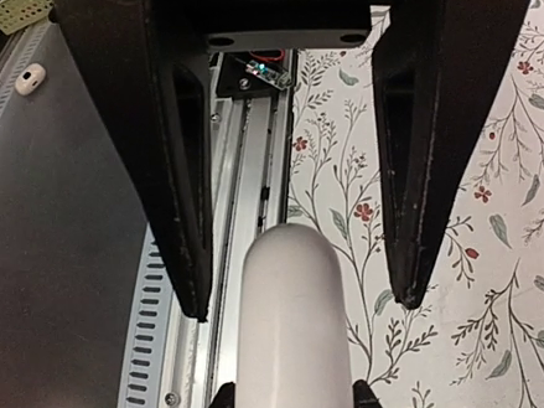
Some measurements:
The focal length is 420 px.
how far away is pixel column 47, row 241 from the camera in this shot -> ~41.8 centimetres
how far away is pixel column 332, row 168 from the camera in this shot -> ~37.1 centimetres
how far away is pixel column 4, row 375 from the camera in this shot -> ~35.7 centimetres
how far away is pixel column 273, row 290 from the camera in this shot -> ~8.6 centimetres
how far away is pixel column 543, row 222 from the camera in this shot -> ~29.9 centimetres
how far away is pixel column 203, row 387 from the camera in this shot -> ~31.0 centimetres
